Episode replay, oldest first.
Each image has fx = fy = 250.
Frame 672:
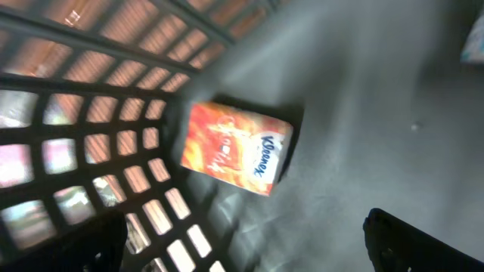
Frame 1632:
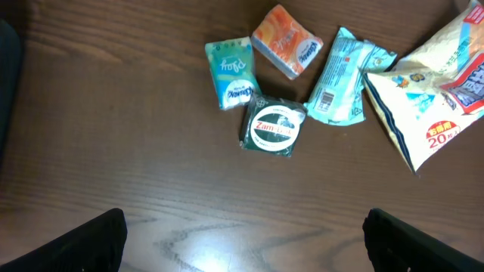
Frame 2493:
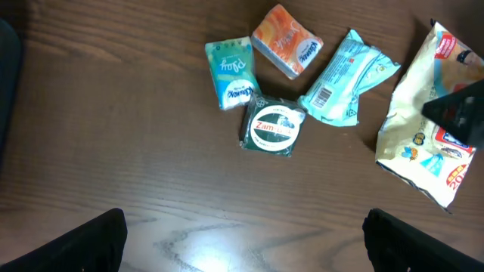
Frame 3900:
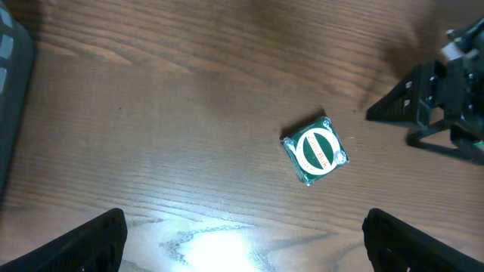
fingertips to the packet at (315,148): 21.3 centimetres
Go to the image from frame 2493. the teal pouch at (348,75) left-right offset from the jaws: Right: 12.3 centimetres
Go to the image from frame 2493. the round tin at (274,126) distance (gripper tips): 18.9 centimetres
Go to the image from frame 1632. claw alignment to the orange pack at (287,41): Right: 5.1 centimetres; up: 4.6 centimetres
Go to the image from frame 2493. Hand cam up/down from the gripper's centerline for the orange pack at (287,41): Up
